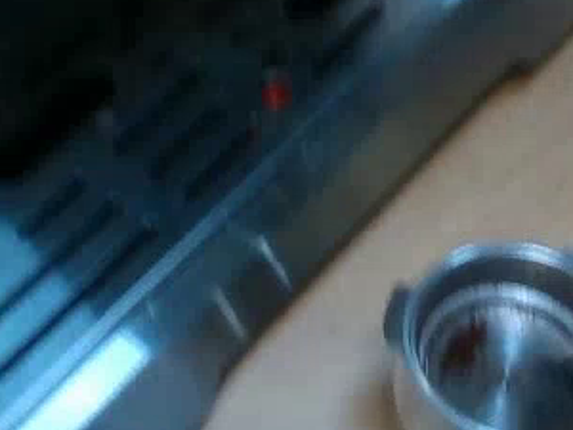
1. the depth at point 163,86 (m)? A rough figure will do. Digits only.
0.38
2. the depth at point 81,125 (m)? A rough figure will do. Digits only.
0.38
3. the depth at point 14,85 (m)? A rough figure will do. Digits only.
0.39
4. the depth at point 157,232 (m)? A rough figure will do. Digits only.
0.35
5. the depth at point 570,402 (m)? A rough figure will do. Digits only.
0.11
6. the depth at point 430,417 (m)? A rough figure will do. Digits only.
0.30
